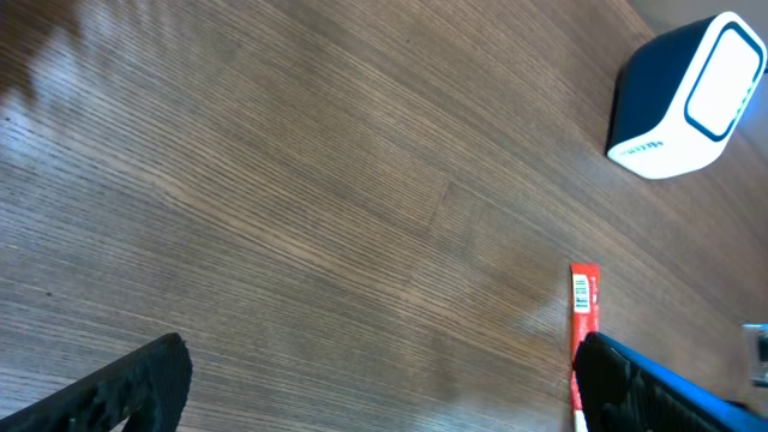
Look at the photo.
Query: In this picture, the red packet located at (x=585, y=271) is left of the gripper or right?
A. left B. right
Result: B
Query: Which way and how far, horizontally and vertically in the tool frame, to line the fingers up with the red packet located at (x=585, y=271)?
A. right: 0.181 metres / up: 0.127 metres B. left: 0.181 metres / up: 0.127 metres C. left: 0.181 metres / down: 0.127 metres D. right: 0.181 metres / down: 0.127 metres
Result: D
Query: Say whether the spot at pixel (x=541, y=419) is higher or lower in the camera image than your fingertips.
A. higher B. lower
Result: B
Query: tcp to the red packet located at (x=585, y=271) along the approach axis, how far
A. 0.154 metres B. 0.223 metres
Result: B
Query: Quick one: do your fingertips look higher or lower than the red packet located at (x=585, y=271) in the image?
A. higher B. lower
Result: B
